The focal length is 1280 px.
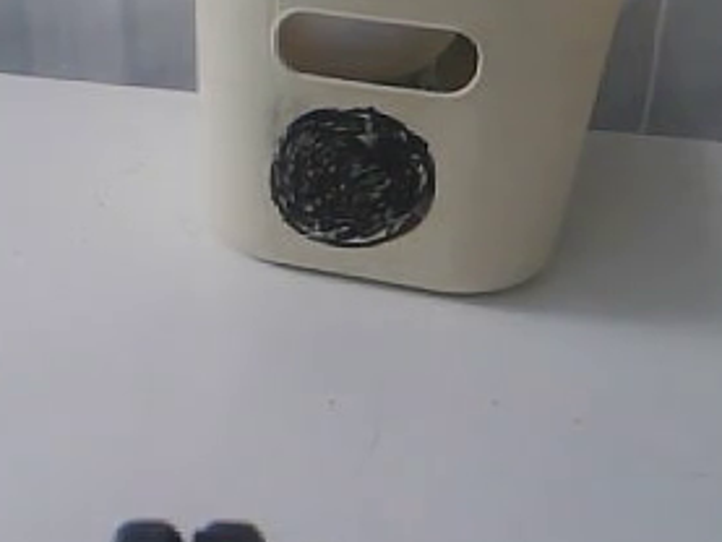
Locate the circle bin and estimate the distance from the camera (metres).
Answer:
(415, 97), 0.560 metres

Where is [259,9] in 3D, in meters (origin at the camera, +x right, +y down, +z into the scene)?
(-0.044, -0.114, 0.556)

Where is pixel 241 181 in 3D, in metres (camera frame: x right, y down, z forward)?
(-0.056, -0.042, 0.600)

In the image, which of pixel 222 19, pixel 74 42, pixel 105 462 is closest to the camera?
pixel 105 462

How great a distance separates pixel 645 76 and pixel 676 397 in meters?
0.338

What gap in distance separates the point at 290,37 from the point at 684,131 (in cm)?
36.8

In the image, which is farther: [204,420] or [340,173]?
[340,173]

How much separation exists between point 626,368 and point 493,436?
0.085 metres

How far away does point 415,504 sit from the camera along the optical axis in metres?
0.464

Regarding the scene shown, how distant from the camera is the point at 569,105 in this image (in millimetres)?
587

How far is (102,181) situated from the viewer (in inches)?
26.92

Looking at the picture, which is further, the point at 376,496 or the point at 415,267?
the point at 415,267

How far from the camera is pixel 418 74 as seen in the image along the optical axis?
1.937 feet

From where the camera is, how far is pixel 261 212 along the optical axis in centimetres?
60.2

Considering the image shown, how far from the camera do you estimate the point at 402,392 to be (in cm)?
52.9

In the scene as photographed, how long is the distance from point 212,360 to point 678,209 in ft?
0.973

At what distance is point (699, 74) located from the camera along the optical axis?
2.752 feet

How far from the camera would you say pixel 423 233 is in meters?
0.586
